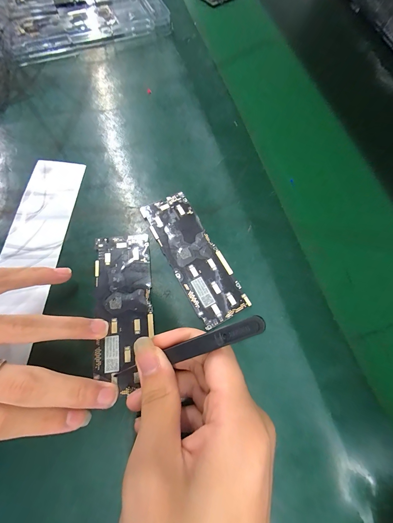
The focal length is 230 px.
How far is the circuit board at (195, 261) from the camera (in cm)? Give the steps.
Opposite edges: (162, 200), (229, 319)
Actual span ≈ 12.2 cm
Span in the image = √((229 - 162)² + (319 - 200)²) = 137 px
Depth = focal length · actual span / span in the image = 230 · 12.2 / 137 = 20.5 cm
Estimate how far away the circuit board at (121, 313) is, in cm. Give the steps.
Opposite edges: (128, 235), (125, 395)
Actual span ≈ 12.9 cm
Span in the image = √((128 - 125)² + (395 - 235)²) = 160 px
Depth = focal length · actual span / span in the image = 230 · 12.9 / 160 = 18.5 cm
